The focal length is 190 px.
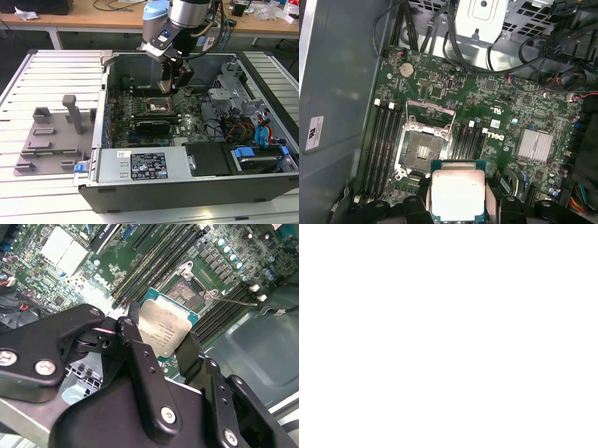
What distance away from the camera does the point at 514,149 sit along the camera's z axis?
0.925 feet

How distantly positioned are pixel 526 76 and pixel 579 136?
118 millimetres

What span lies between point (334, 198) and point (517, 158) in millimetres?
265

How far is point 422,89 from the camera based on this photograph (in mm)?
274

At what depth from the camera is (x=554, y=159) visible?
28.4 cm

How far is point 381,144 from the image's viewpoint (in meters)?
0.28

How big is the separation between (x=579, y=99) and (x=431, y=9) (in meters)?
0.26

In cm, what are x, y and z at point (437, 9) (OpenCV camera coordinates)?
(-1.6, -15.0, 26.2)

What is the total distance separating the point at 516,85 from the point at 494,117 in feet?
0.19

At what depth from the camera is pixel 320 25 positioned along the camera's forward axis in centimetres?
13.3

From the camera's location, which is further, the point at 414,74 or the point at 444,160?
the point at 414,74

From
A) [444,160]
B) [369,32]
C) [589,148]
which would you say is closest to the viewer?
[444,160]

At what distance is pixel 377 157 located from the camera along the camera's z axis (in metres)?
0.28

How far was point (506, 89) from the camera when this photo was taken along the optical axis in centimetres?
27.5

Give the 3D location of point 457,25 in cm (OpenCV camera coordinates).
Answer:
(0.9, -9.0, 18.6)

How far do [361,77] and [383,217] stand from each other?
0.602ft

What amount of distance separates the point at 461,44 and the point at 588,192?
27.5 cm

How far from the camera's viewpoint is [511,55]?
0.933ft

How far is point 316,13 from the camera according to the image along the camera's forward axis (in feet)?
0.41

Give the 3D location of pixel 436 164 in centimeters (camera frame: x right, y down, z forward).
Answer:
(-0.9, 4.0, 14.6)

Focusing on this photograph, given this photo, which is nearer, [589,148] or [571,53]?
[571,53]

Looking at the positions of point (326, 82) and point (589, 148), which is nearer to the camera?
point (326, 82)

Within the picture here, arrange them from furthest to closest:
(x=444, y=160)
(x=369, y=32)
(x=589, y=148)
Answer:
(x=589, y=148) > (x=369, y=32) > (x=444, y=160)
